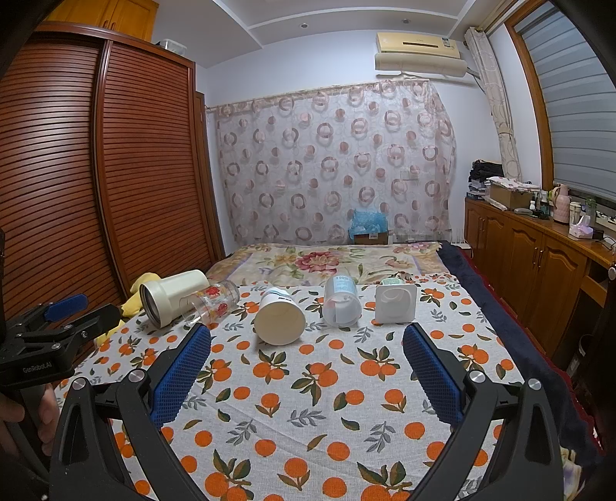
Question: In this picture, how far from the camera is the point at (471, 93)?
Answer: 1.47 metres

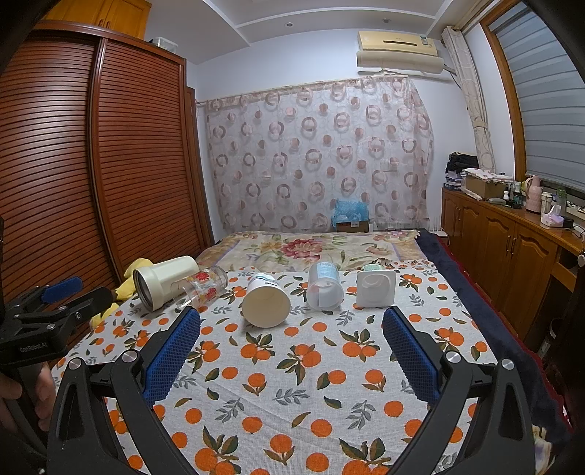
Question: In this picture, how far from the camera is the point at (192, 69)?
Answer: 1.86 metres

